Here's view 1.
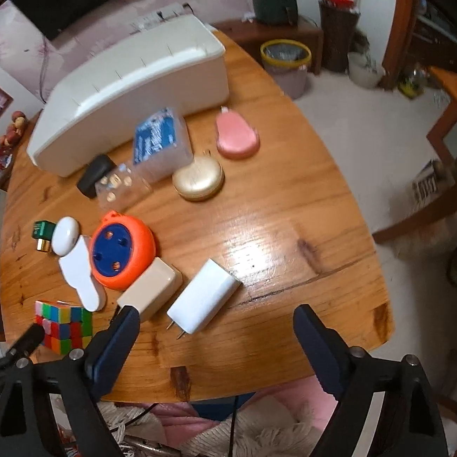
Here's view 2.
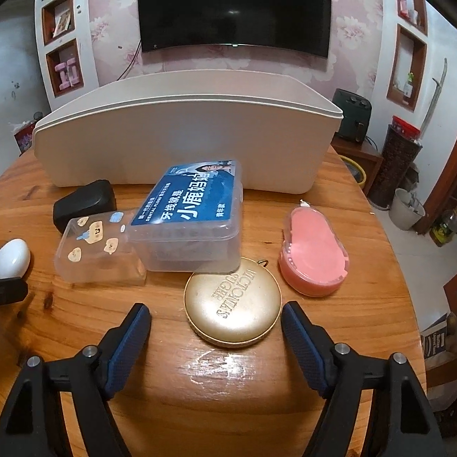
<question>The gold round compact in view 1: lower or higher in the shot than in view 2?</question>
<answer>higher</answer>
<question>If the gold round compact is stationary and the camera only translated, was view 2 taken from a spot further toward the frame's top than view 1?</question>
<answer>yes</answer>
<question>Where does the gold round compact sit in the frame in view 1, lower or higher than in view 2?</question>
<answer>higher</answer>
